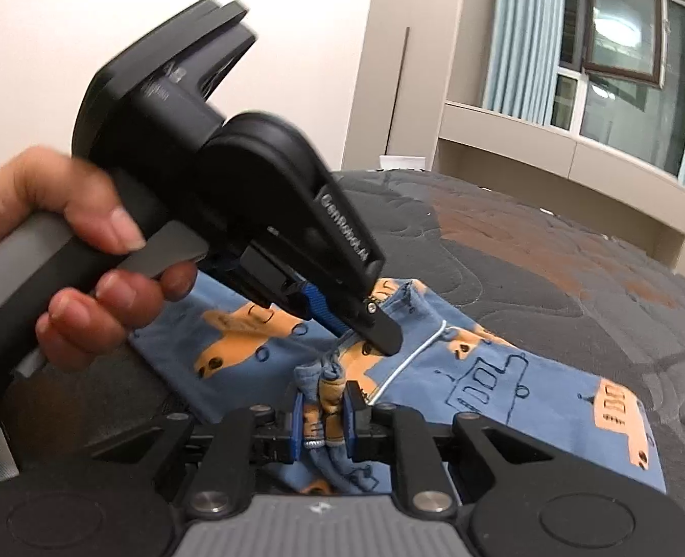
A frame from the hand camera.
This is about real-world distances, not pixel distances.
The straight-line distance between the spot at pixel (182, 209) and the spot at pixel (185, 204) is 0.3 cm.
Between the spot at pixel (614, 157) and the spot at pixel (105, 411), the one lying at greater depth is the spot at pixel (614, 157).
From the look of it, the spot at pixel (42, 404) is 13.0 cm from the camera.
Taking the spot at pixel (185, 204) as the reference, the spot at pixel (599, 183) is farther away by 123.3 cm.
